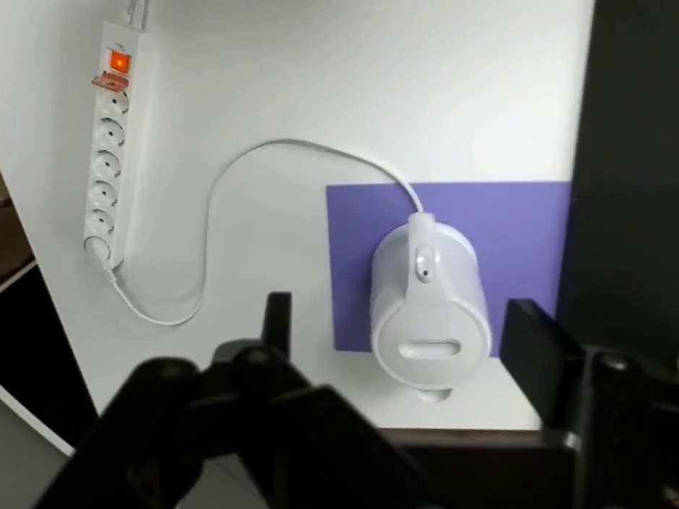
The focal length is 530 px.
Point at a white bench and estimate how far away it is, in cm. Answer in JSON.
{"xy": [271, 72], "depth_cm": 63.0}
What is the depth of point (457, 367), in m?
0.587
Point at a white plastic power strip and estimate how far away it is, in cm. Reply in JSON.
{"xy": [131, 153], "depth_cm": 68.2}
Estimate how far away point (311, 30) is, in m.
0.601
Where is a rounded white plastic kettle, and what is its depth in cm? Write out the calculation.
Position in the image: (430, 333)
Edge pixels: (409, 217), (440, 392)
Apparent size = sqrt((440 - 409)**2 + (392 - 217)**2) = 178 px
Physical size ~ 20.8 cm
Distance from the camera = focal length * physical size / apparent size = 530 * 20.8 / 178 = 61.9 cm
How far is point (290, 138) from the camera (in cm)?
66.0
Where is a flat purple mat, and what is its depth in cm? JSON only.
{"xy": [511, 242], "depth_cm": 66.7}
